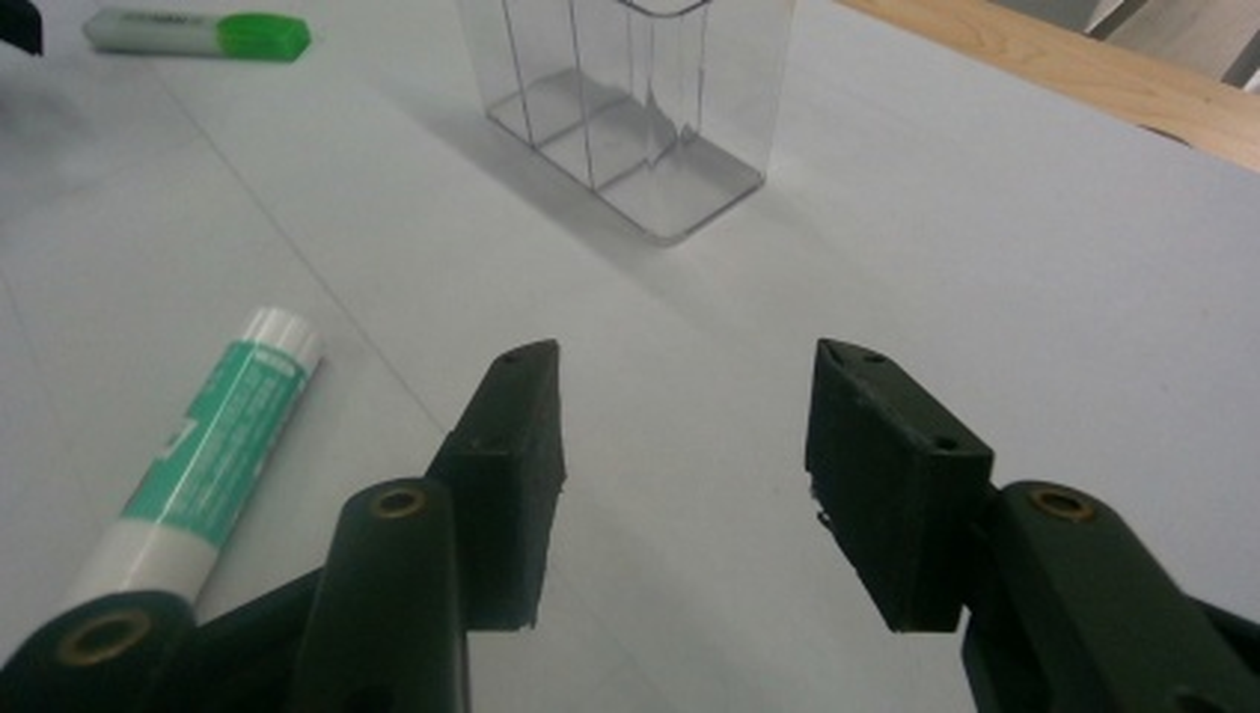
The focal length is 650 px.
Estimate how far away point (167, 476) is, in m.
0.16
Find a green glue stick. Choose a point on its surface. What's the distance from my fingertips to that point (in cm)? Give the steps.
Where the fingertips would meet: pixel (679, 393), depth ≈ 11.2 cm
Green glue stick: pixel (167, 533), depth ≈ 15.8 cm
Forward = object depth - fingertip depth = 15.8 - 11.2 = 4.6 cm
Right of the fingertips ≈ -12.3 cm
Down from the fingertips ≈ 3.7 cm
Distance = √(forward² + right² + down²) = √(4.6² + (-12.3)² + 3.7²) = 13.6 cm
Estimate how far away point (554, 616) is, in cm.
16.5
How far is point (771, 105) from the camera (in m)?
0.23
